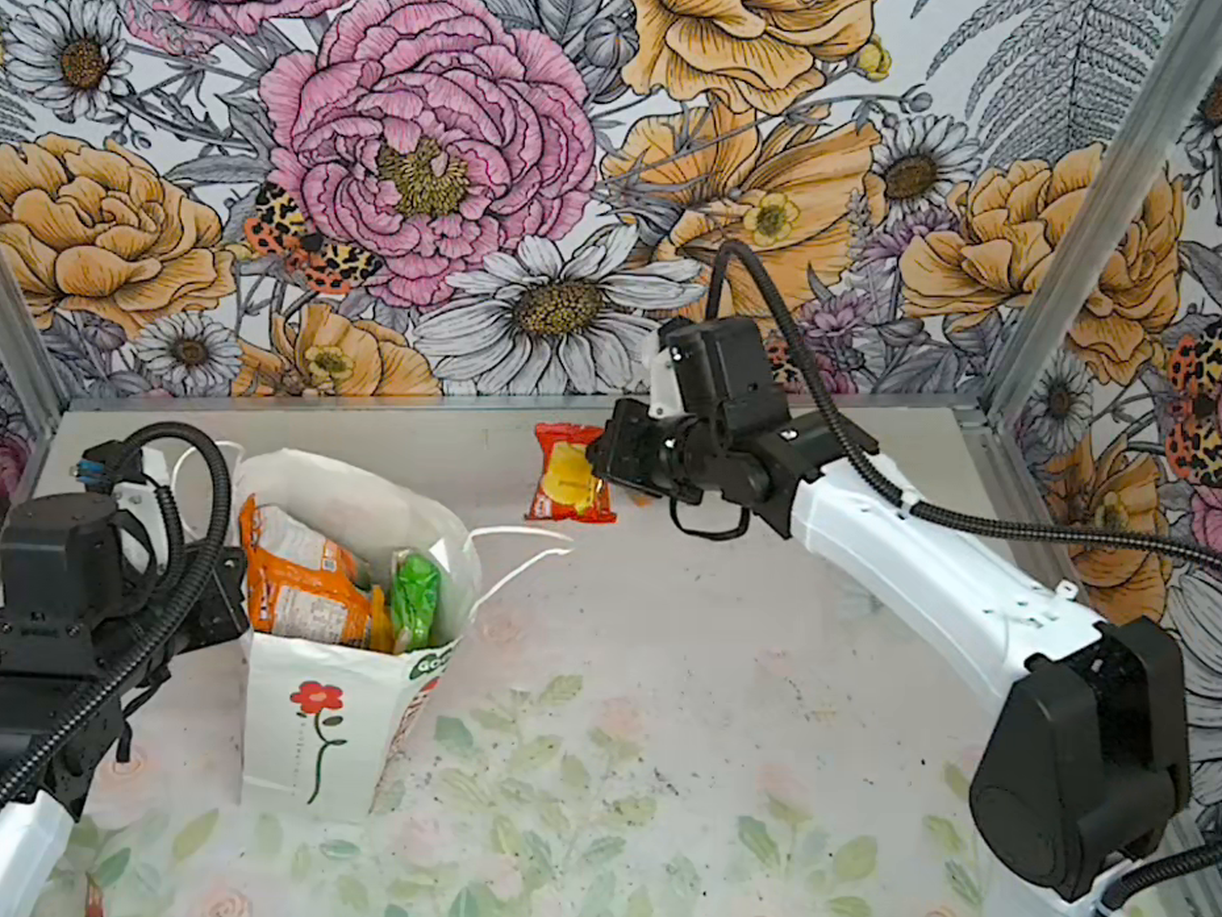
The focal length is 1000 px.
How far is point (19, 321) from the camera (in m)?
1.13
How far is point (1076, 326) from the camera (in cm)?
113.4
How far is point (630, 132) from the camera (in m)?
1.00
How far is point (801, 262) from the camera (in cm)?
112.3
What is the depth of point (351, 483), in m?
0.81
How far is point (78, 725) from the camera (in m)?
0.47
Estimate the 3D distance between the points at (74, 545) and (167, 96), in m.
0.60
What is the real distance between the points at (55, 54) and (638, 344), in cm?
68.6
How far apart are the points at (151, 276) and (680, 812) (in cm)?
79.7
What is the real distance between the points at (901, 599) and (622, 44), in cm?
60.8
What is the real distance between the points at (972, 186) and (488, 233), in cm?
51.3
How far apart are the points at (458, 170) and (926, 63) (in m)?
0.46
